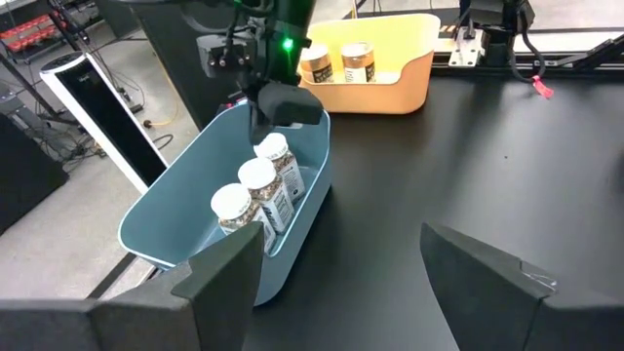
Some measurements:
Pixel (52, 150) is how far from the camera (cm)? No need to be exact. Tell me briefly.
252 centimetres.

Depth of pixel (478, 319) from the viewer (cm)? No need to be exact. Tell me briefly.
8 centimetres, roughly.

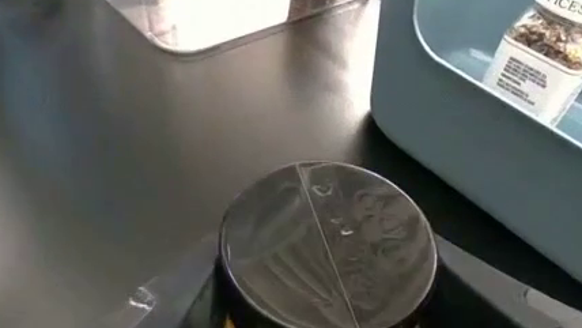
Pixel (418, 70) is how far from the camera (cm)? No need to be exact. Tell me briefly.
23 centimetres.

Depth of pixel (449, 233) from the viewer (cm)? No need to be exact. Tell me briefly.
24 centimetres, roughly.

